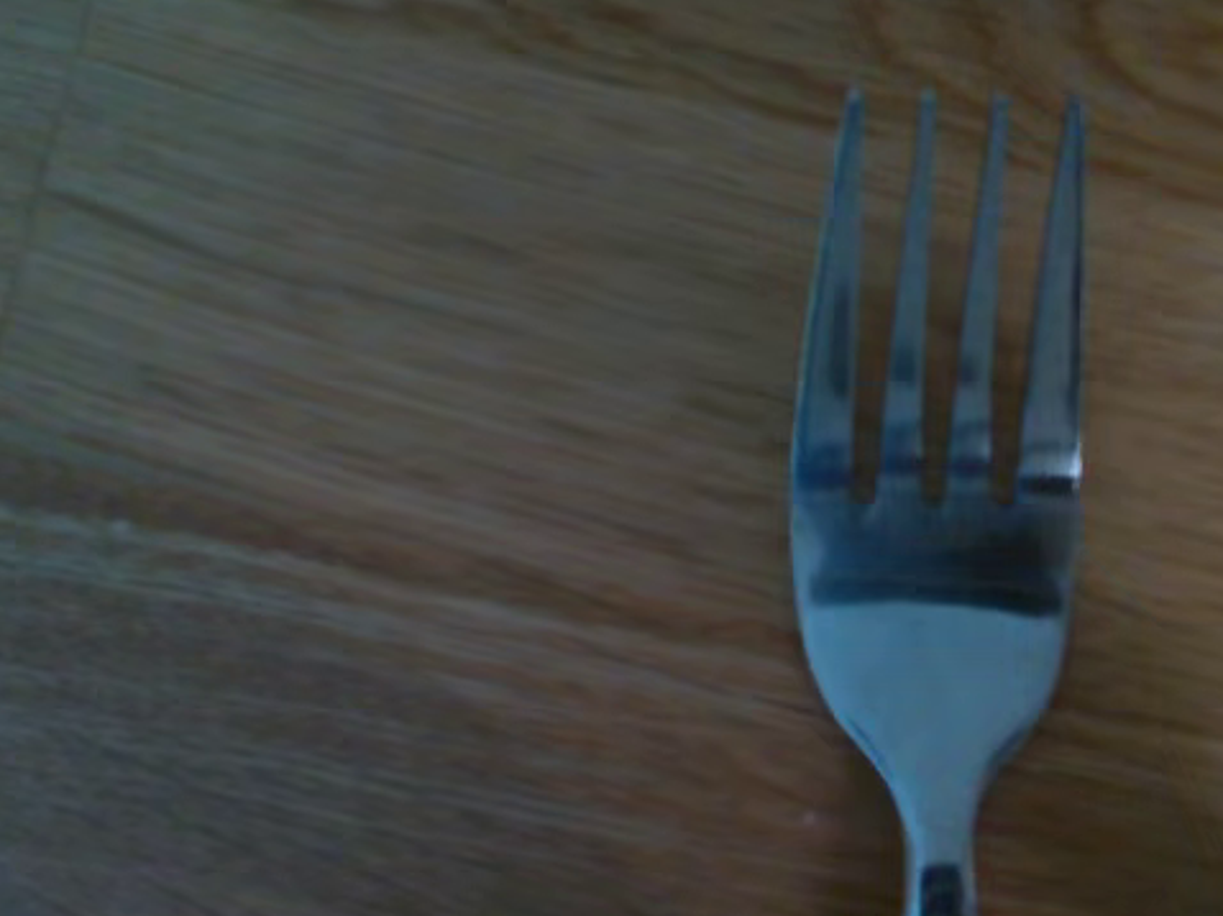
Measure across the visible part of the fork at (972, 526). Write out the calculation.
Real span ≈ 2.8 cm
Edges: (792, 520), (1078, 530)
Span in pixels = √((1078 − 792)² + (530 − 520)²) = 286 px
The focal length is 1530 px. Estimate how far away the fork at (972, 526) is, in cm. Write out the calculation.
Distance from the camera = focal length × real span ÷ span in pixels = 1530 × 2.8 ÷ 286 = 15.0 cm
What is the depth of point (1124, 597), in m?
0.15
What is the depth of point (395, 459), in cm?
15.8
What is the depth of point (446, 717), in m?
0.15
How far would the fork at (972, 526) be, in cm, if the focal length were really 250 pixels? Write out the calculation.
Distance from the camera = focal length × real span ÷ span in pixels = 250 × 2.8 ÷ 286 = 2.4 cm
